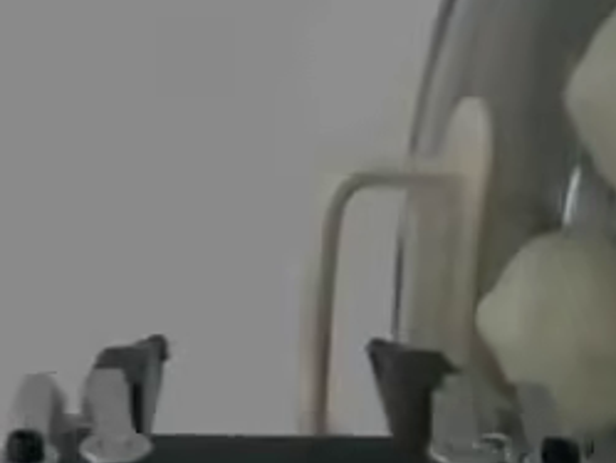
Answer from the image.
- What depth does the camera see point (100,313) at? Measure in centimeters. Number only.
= 55.6
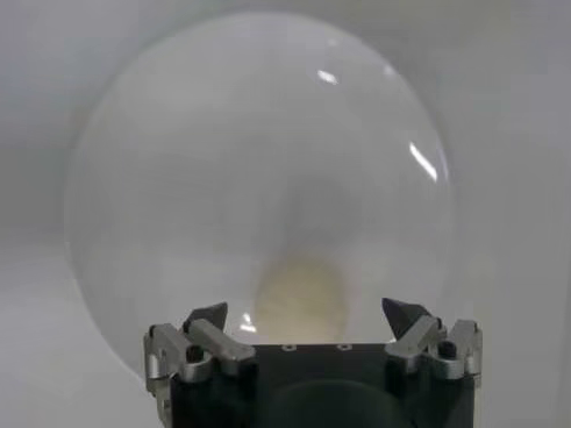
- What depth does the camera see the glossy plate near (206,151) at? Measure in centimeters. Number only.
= 29.9
